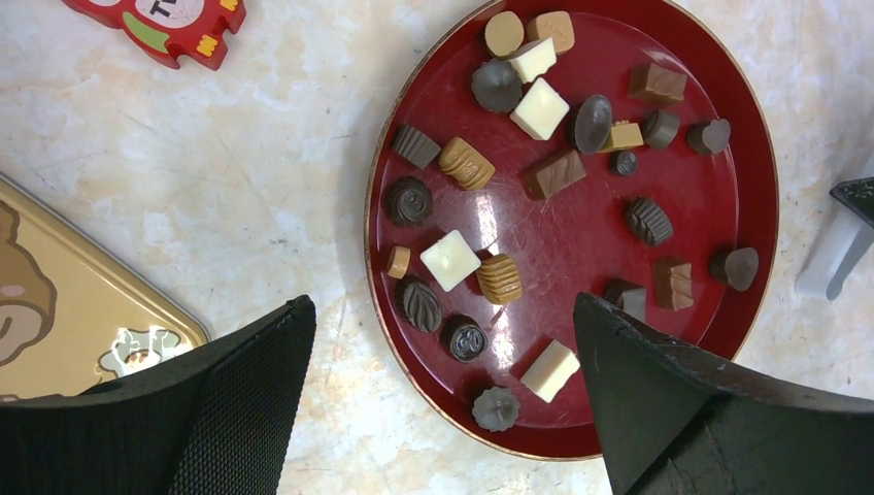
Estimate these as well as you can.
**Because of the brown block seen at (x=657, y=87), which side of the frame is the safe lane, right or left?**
left

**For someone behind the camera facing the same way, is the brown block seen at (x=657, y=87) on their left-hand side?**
no

